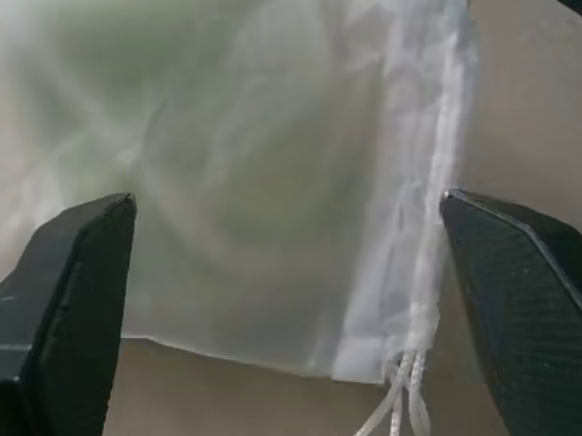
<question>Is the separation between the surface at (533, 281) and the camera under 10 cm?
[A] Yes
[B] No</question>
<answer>A</answer>
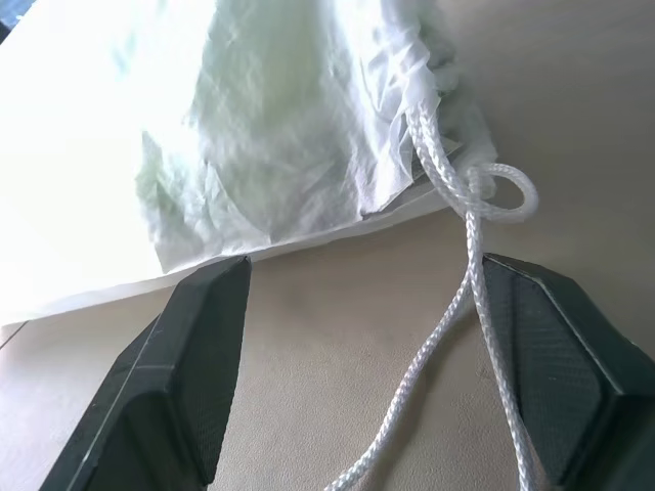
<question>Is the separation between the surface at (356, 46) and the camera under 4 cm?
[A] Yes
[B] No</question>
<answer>B</answer>
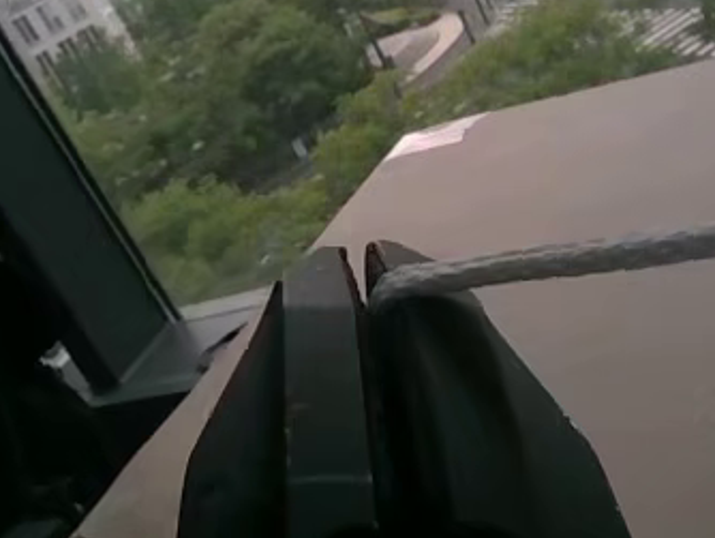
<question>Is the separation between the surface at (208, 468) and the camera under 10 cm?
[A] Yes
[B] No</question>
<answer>A</answer>
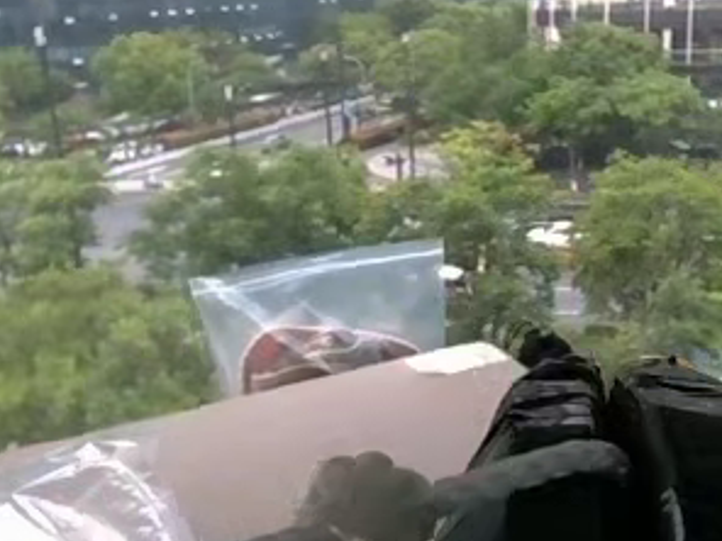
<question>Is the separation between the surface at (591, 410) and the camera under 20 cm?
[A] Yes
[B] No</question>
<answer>A</answer>
